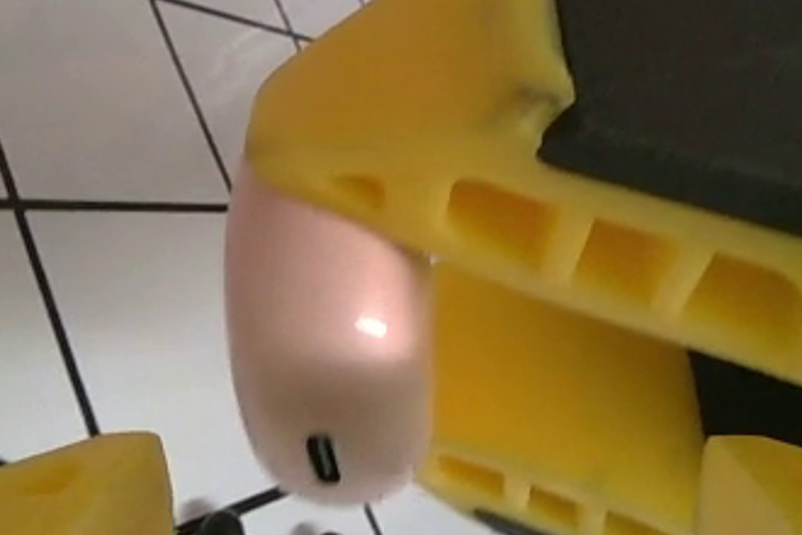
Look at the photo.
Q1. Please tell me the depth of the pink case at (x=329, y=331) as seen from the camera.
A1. 9.7cm

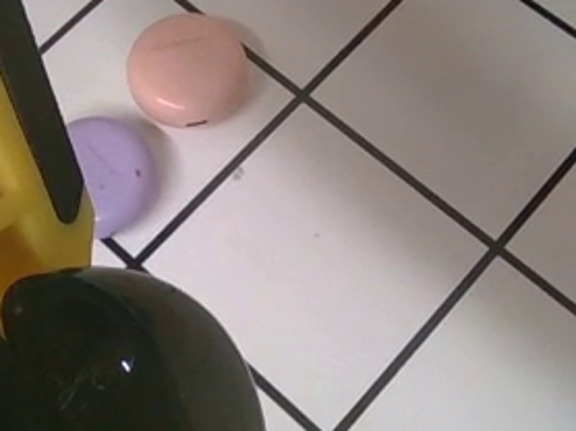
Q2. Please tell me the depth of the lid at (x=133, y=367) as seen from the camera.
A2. 8.1cm

